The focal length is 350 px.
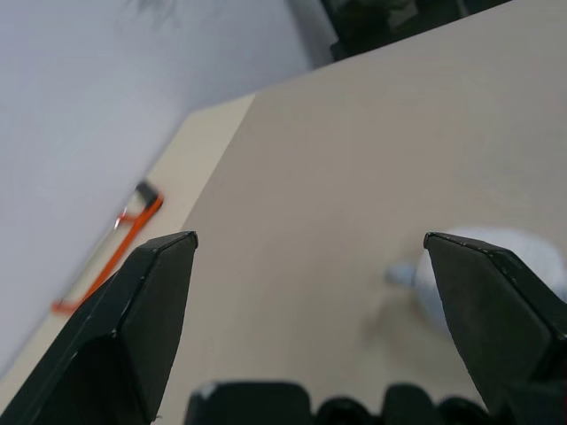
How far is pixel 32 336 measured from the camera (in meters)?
0.60

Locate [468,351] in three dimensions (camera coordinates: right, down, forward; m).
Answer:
(0.044, 0.034, 0.083)

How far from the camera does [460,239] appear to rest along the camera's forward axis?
0.305 feet

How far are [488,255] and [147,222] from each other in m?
0.63

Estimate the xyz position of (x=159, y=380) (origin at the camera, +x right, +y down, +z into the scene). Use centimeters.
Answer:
(-2.6, 3.5, 7.1)

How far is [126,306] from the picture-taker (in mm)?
62

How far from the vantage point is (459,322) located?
3.43 inches

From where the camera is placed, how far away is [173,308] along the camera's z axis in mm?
82

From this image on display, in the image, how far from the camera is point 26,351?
0.58 meters

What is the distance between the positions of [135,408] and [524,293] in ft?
0.26

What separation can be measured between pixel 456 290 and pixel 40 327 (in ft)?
2.40

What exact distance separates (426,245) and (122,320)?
87 mm

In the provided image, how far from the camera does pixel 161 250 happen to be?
7.9cm

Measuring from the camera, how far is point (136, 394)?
0.07m

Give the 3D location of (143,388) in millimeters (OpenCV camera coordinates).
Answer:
(-27, 33, 65)

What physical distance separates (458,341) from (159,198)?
640 mm

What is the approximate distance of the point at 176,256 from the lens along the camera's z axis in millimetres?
86
